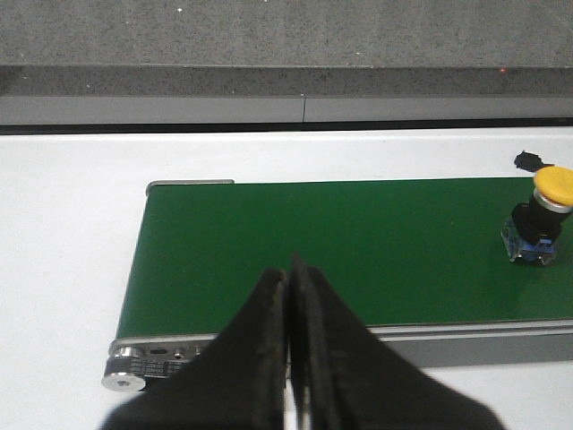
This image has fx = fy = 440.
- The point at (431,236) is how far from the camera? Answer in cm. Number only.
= 37.1
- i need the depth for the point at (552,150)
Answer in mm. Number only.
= 571
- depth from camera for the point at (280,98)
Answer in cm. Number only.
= 54.5
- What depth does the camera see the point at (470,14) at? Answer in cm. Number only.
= 63.7
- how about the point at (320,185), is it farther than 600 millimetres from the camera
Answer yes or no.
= no
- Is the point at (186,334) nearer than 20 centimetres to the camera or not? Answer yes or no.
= no
